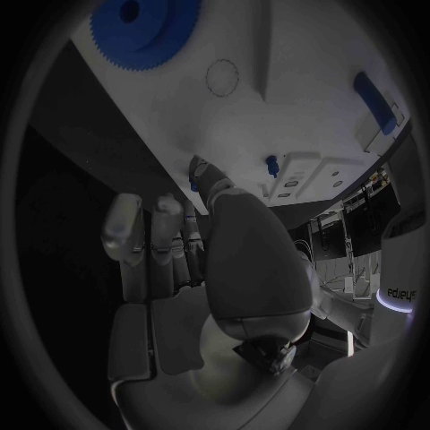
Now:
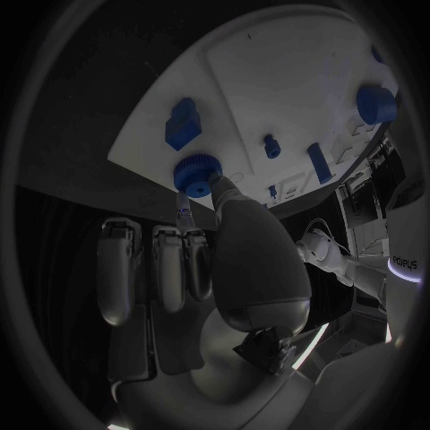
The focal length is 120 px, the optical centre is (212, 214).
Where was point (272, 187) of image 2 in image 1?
[273, 159]
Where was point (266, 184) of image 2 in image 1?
[267, 144]
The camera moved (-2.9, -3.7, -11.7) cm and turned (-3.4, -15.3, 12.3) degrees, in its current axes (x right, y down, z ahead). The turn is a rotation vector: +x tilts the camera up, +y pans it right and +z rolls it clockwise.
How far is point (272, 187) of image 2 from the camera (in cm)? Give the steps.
Same point in image 1: (273, 159)
Lens distortion: too large to triangulate
Estimated depth ≈ 22.1 cm
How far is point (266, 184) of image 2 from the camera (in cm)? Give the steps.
Same point in image 1: (267, 144)
Lens distortion: too large to triangulate
Estimated depth ≈ 20.9 cm
